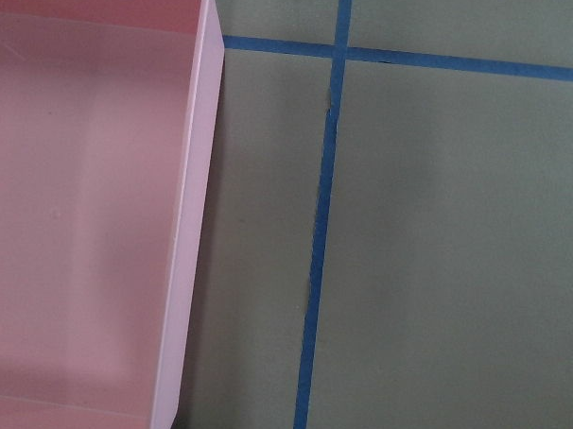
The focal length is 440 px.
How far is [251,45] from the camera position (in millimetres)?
343

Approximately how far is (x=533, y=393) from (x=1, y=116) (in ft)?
1.546

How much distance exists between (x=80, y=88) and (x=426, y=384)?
35.7 cm

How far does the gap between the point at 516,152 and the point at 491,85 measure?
56 mm

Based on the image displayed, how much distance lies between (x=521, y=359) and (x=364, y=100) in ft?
0.775

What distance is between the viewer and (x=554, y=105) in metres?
0.339

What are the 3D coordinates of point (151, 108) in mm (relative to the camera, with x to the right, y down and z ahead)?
(-106, -84, 343)

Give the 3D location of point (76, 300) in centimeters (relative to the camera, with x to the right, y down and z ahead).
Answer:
(-16.6, 6.8, 34.6)

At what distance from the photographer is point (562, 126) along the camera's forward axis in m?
0.339

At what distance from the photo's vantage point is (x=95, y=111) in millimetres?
344

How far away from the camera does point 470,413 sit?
1.118ft

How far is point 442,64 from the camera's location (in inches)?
13.40

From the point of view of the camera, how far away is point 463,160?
1.117 feet

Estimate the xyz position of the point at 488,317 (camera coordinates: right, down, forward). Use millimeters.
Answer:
(157, 81, 340)

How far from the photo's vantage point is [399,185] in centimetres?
34.2

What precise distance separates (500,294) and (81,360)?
0.333 m

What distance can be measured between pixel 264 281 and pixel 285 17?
208 mm

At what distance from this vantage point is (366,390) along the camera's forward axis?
1.124 ft
